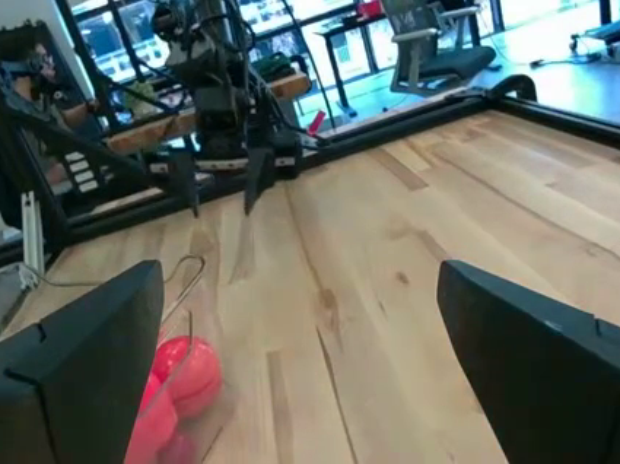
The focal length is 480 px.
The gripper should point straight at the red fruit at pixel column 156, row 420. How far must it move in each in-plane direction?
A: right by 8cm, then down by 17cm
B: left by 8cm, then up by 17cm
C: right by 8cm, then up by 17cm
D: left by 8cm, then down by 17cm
D
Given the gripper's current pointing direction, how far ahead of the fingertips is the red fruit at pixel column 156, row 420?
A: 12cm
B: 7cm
A
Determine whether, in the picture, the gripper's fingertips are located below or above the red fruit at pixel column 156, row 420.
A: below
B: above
B
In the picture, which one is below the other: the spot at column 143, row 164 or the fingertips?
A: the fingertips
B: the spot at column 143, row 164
A
